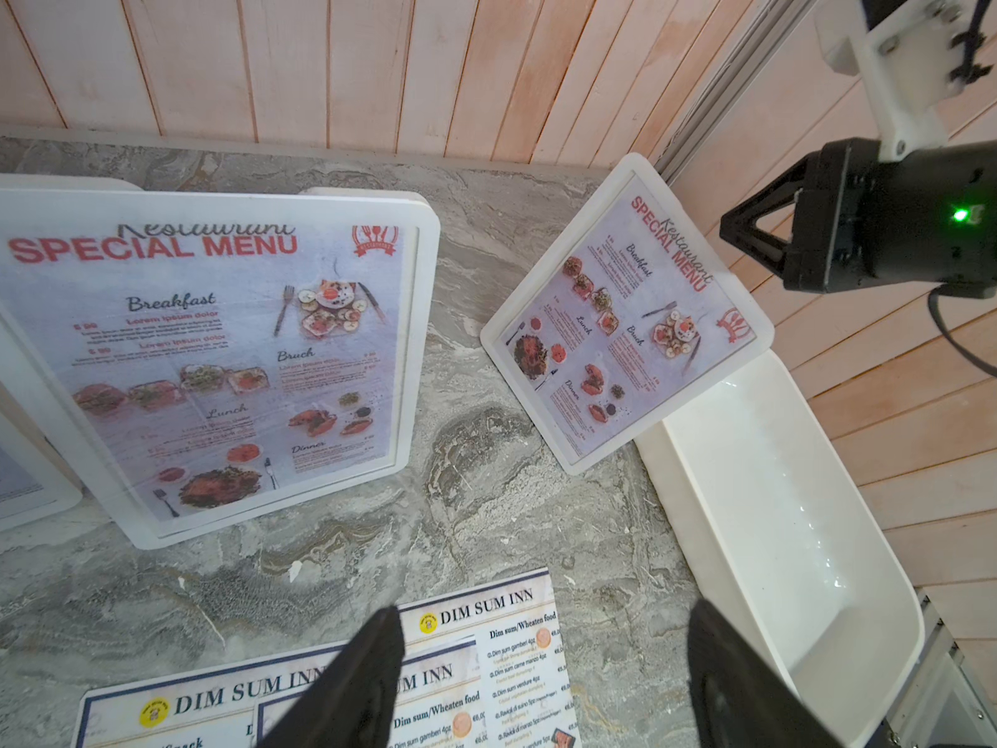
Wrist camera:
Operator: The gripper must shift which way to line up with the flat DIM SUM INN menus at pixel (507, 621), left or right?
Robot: Looks like left.
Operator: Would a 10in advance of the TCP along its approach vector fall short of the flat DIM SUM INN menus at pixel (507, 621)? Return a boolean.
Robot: false
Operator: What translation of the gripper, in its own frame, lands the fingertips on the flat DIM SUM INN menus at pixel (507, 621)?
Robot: Move 1.1in to the left, 8.7in down and 6.1in forward.
